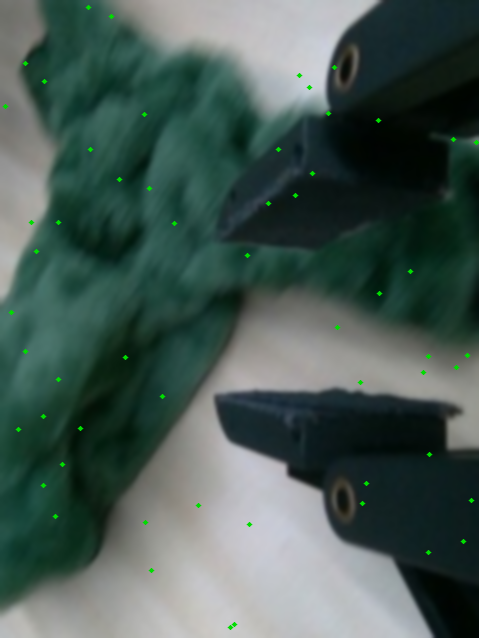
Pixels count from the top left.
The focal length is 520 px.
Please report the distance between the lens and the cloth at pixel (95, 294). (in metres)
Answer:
The camera is 0.173 metres from the cloth at pixel (95, 294).
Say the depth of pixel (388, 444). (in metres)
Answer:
The camera is 0.077 metres from pixel (388, 444).
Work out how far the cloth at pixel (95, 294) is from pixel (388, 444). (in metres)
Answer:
Close to 0.122 metres.
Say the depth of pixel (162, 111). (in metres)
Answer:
Depth: 0.192 metres.
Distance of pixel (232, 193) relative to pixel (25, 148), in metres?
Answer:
Looks like 0.212 metres.
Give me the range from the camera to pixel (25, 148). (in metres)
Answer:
Close to 0.271 metres.
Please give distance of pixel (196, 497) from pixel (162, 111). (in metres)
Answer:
That's roughly 0.138 metres.
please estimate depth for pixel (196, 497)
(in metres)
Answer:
Estimated at 0.184 metres.
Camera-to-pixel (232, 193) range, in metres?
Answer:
I'd estimate 0.100 metres.
